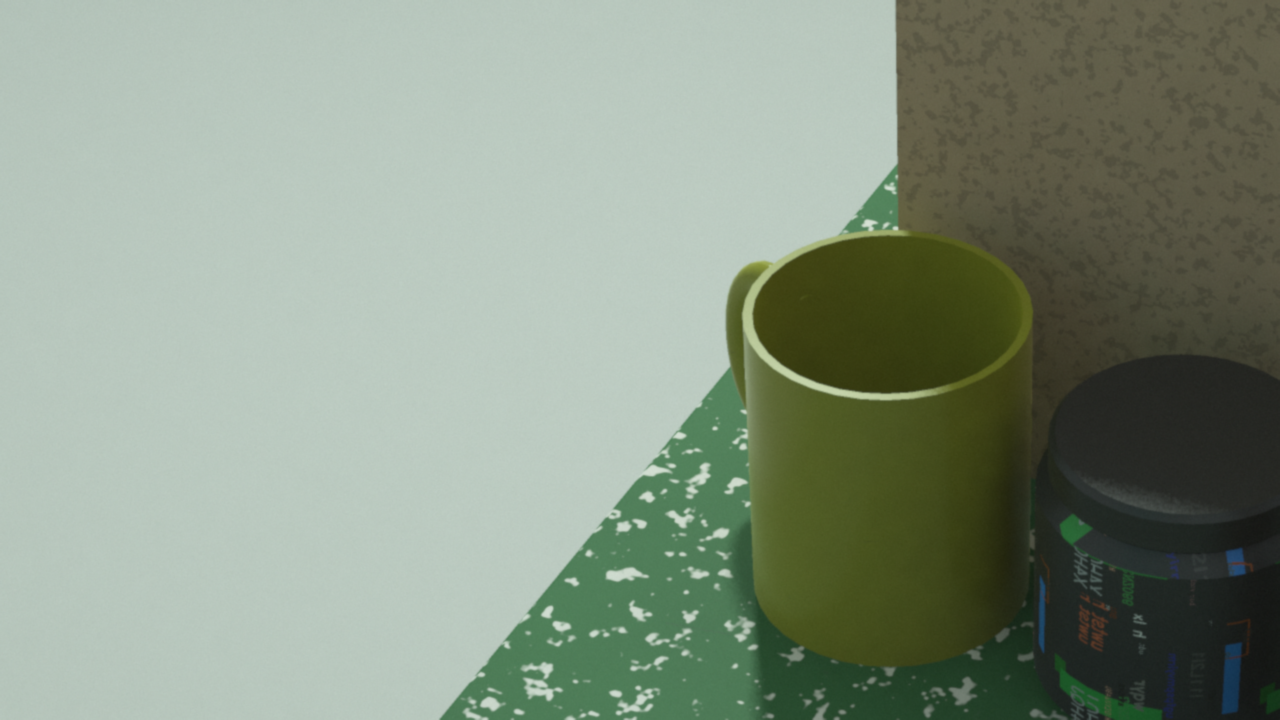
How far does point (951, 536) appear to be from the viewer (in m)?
1.192

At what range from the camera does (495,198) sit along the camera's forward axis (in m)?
2.742

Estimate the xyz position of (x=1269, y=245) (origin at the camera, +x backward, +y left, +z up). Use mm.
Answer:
(-1196, -196, 36)

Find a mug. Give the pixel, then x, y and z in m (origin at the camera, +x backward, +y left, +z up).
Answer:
(886, 476), at (-1.173, -0.075, -0.035)

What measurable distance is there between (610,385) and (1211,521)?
1.446 metres

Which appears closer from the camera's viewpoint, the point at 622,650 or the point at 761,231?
the point at 622,650

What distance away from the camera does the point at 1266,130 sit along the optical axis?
1.173 m

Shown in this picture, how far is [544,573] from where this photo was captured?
2403 mm

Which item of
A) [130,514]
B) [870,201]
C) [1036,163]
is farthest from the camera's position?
[130,514]

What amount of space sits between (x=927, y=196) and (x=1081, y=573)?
154 mm

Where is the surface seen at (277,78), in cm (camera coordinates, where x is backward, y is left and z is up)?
(-288.5, 27.2, 21.1)

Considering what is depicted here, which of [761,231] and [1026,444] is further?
[761,231]

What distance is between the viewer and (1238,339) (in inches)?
48.12

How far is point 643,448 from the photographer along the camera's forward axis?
2500 millimetres

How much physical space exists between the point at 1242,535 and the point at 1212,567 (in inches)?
0.52

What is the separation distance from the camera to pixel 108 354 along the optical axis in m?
2.613

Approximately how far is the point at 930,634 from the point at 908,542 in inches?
1.54

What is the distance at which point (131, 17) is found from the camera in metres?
2.967
